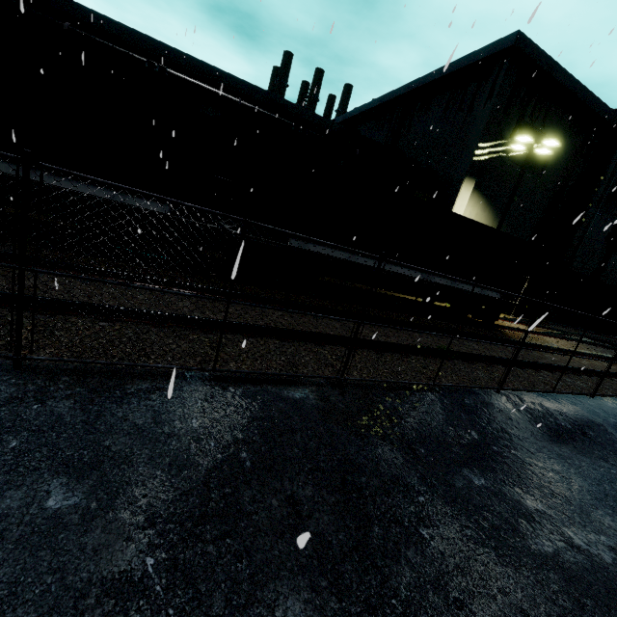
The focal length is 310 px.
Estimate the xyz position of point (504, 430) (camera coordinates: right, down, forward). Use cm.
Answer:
(369, 230, 581)

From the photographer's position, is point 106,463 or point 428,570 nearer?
point 106,463

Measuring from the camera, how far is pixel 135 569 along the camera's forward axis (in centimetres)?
203

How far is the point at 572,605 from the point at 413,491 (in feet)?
5.16

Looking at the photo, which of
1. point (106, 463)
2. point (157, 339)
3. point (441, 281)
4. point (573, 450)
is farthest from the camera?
point (441, 281)

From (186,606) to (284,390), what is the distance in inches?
104

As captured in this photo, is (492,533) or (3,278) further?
(3,278)

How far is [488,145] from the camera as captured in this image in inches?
776

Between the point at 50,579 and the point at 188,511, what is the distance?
32.9 inches

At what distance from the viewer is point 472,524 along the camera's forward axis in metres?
3.48

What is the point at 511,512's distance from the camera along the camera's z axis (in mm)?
3846

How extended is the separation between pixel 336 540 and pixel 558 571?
2.43 metres

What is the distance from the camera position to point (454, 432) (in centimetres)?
523

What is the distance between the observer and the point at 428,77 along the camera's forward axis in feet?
77.6

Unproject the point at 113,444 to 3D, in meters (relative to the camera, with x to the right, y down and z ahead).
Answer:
(-1.77, 1.24, 2.80)

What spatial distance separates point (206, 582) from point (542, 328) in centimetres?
2436

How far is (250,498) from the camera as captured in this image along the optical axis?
2820 mm

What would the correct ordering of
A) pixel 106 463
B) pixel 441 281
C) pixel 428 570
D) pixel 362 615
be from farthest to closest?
pixel 441 281 > pixel 428 570 > pixel 106 463 > pixel 362 615

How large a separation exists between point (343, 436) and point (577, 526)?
3199 mm

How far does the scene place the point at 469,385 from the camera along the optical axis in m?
6.66

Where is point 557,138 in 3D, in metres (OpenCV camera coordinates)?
(12.77, -8.72, 15.80)

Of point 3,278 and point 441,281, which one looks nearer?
point 3,278

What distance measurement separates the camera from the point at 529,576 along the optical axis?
3049mm
